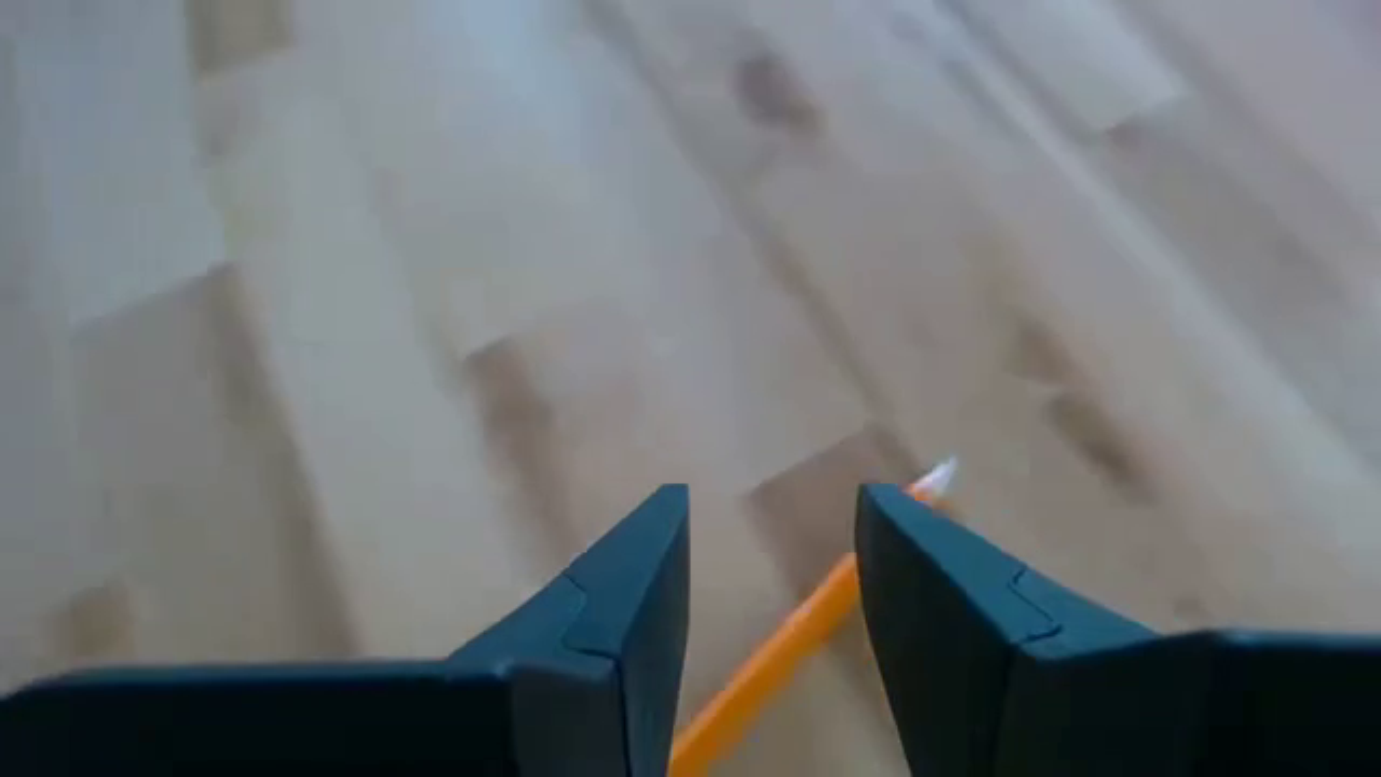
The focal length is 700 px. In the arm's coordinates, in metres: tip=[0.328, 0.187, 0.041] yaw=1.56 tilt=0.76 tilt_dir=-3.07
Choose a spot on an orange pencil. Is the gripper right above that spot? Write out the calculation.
Orange pencil: at (788, 637)
Spot straight below the gripper: (768, 565)
Gap right in the picture: about 0.003 m
Gap up in the picture: about -0.015 m
Picture right, in the arm's axes = (cos(yaw), sin(yaw)) = (cos(1.56), sin(1.56)) = (0.011, 1.000)
Picture up, in the arm's axes = (-sin(yaw), cos(yaw)) = (-1.000, 0.011)
Move = gap right * picture right + gap up * picture up = 0.003 * (0.011, 1.000) + (-0.015) * (-1.000, 0.011) = (0.015, 0.003) m
Target = tip + move = (0.328, 0.187) + (0.015, 0.003) = (0.343, 0.190) m
Length of the move = sqrt(0.015^2 + 0.003^2) = 0.015 m
Lined up (within 0.02 m)? 0.015 < 0.02, so yes
